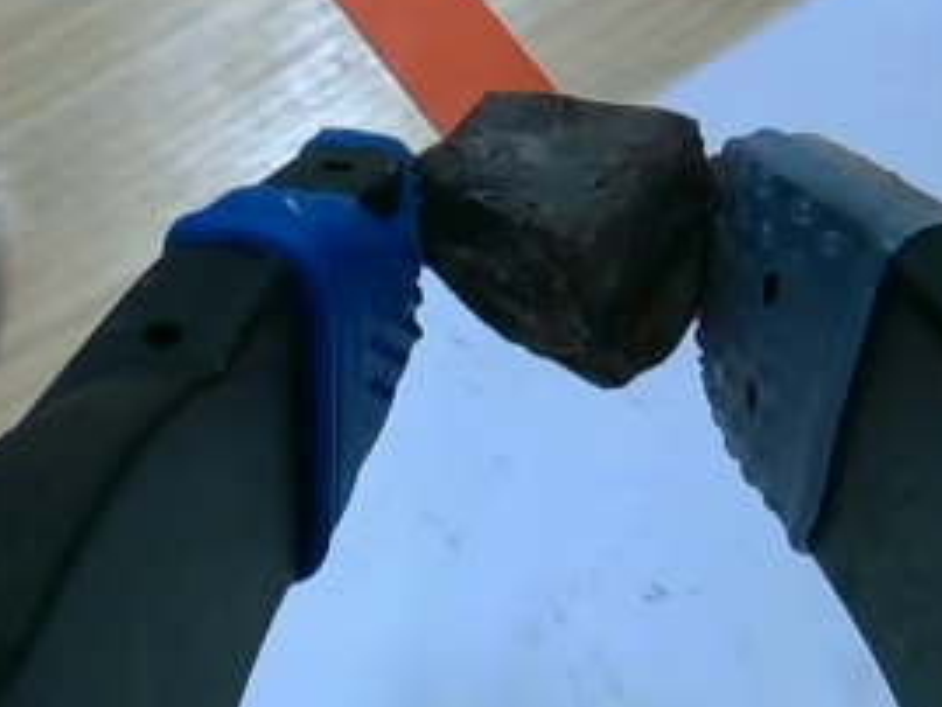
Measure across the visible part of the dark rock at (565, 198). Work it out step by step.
True span ~ 2.8 cm
Edges: (544, 354), (579, 98)
Apparent span = sqrt((579 - 544)**2 + (354 - 98)**2) = 258 px
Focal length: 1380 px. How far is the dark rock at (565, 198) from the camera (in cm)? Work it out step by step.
Depth = focal length * true span / apparent span = 1380 * 2.8 / 258 = 15.0 cm
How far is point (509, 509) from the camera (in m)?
0.19
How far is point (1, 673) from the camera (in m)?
0.07
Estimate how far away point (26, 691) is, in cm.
7.5
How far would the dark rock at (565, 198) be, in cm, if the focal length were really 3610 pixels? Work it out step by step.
Depth = focal length * true span / apparent span = 3610 * 2.8 / 258 = 39.2 cm
